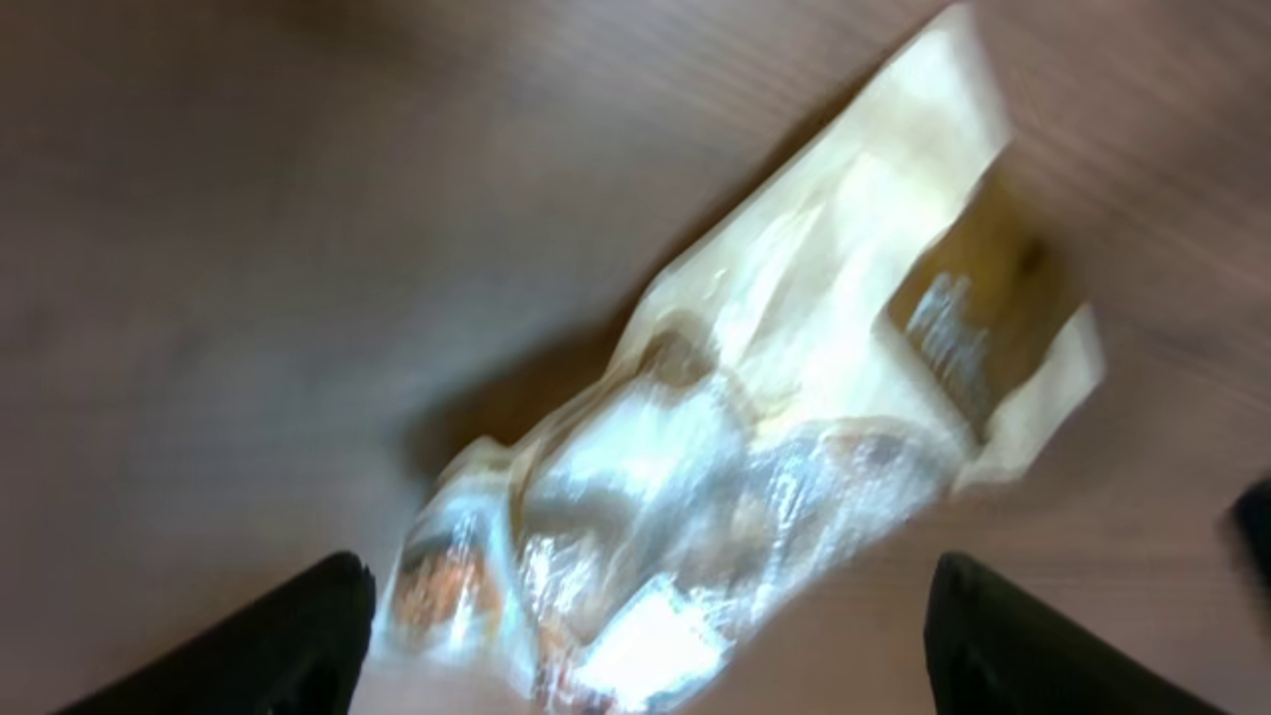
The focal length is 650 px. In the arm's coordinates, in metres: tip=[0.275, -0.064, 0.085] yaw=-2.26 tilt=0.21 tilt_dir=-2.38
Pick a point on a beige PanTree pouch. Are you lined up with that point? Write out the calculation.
Beige PanTree pouch: pixel (854, 370)
Where the gripper would land: (562, 322)
Gap right in the image ≈ 0.077 m
Gap up in the image ≈ -0.010 m
Image right, in the arm's axes = (cos(yaw), sin(yaw)) = (cos(-2.26), sin(-2.26)) = (-0.636, -0.772)
Image up, in the arm's axes = (-sin(yaw), cos(yaw)) = (0.772, -0.636)
Move = gap right × image right + gap up × image up = 0.077 × (-0.636, -0.772) + (-0.010) × (0.772, -0.636) = (-0.057, -0.053) m
Target = tip + move = (0.275, -0.064) + (-0.057, -0.053) = (0.218, -0.117) m
Distance to move = √((-0.057)² + (-0.053)²) = 0.078 m
Lined up (within 0.02 m)? 0.078 ≥ 0.02, so no
